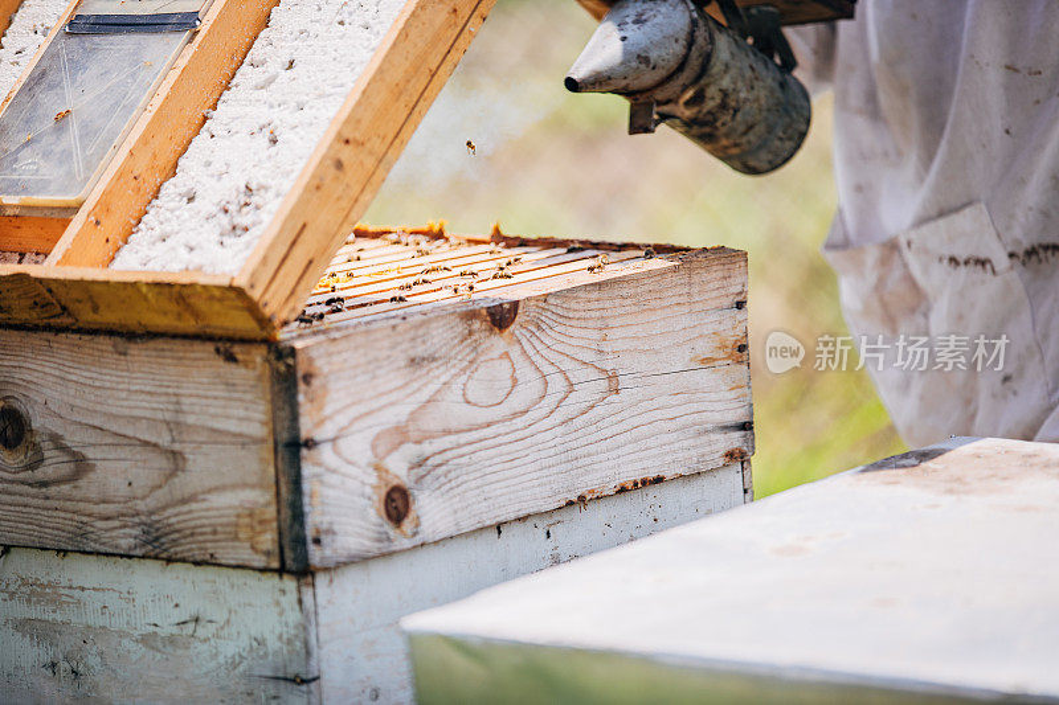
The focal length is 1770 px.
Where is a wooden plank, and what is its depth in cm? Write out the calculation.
Location: (522, 401)
Opposite edges: (303, 464), (744, 337)
Size in the image = √((744 - 303)² + (464 - 337)²) = 459 px
True size ≈ 38.0 cm
Distance = focal length · true size / size in the image = 1770 · 38.0 / 459 = 146.5 cm
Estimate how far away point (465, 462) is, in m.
1.435
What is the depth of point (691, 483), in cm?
159.3
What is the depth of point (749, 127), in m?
1.977
